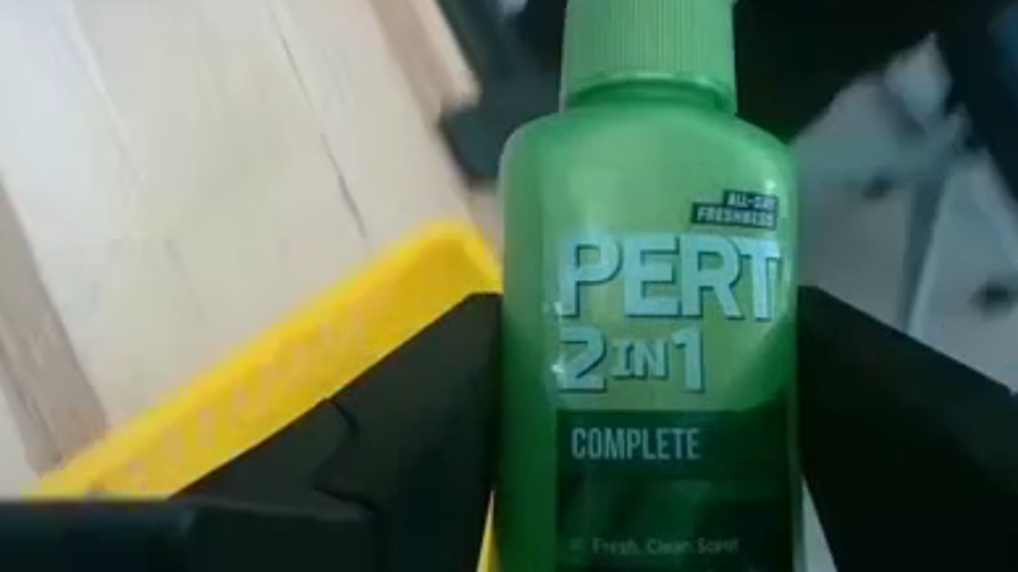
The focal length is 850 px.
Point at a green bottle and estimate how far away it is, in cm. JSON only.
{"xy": [651, 426], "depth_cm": 8.5}
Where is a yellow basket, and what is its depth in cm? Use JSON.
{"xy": [342, 334], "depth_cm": 18.1}
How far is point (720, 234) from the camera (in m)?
0.09
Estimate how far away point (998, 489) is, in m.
0.06
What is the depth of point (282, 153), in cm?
23.7
